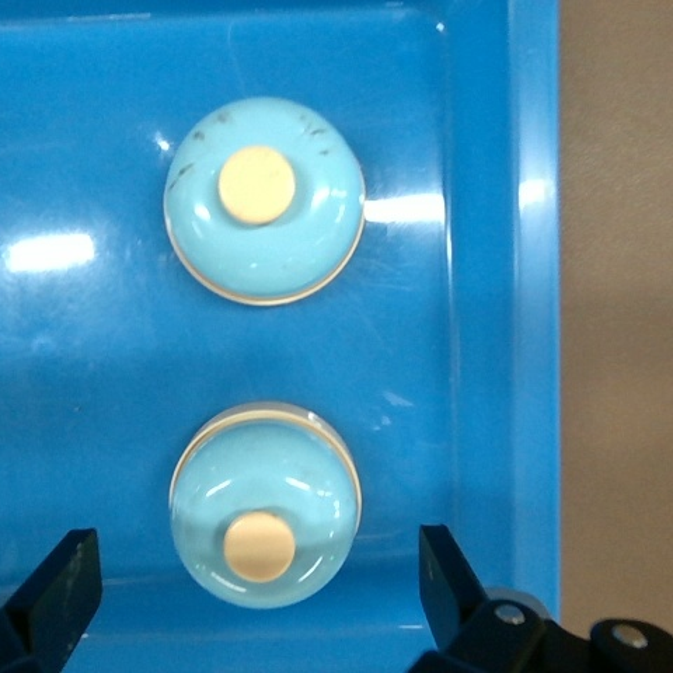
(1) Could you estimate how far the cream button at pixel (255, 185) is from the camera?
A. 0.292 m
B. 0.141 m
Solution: B
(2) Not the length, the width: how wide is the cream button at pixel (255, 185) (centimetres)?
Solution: 2.0 cm
